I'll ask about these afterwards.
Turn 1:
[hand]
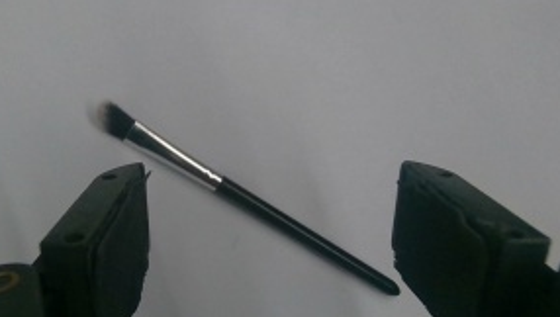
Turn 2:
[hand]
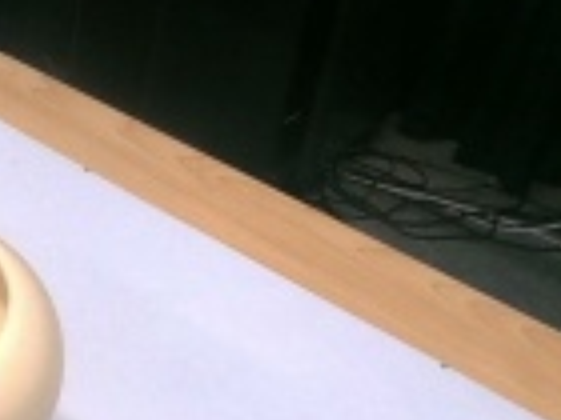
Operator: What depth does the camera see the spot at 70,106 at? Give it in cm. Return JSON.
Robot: {"value_cm": 54.2}
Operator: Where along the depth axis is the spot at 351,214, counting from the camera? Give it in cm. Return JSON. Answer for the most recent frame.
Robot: {"value_cm": 186.2}
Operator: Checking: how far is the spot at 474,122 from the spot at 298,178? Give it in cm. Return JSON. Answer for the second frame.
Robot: {"value_cm": 60.6}
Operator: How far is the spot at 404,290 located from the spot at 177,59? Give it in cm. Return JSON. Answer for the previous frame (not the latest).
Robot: {"value_cm": 15.6}
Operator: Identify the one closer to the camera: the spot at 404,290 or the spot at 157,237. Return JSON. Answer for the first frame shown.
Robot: {"value": "spot at 157,237"}
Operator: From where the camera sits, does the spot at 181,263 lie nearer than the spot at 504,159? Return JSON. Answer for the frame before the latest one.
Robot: {"value": true}
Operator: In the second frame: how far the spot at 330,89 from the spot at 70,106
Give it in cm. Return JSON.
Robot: {"value_cm": 110.6}
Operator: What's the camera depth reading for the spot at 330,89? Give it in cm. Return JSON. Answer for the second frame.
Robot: {"value_cm": 161.5}
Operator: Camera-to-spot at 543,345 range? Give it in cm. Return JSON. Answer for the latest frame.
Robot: {"value_cm": 43.9}
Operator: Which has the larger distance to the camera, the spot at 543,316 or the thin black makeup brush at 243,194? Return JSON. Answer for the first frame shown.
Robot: {"value": "thin black makeup brush at 243,194"}
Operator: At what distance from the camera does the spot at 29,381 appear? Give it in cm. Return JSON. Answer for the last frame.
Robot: {"value_cm": 18.0}
